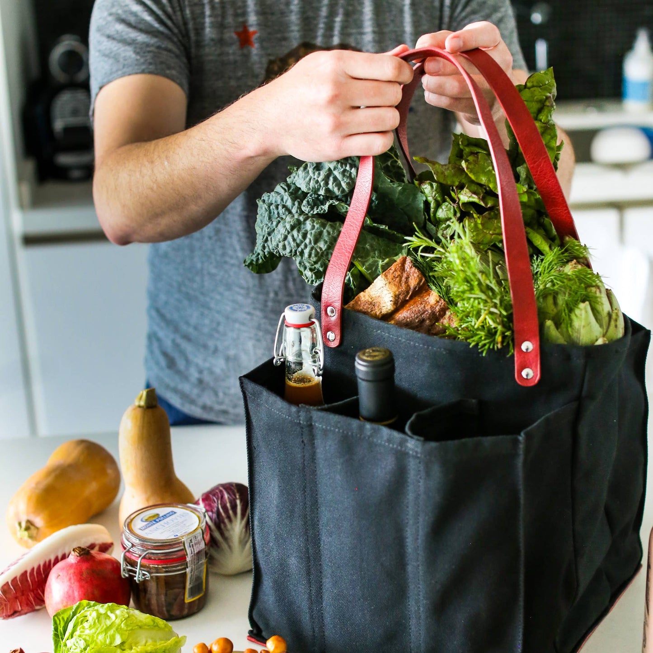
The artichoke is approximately 0.1 metres in width.
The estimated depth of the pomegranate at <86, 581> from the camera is 1.3 metres.
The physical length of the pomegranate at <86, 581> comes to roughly 0.1 metres.
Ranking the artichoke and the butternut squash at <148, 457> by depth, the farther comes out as the butternut squash.
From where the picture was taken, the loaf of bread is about 1.3 metres away.
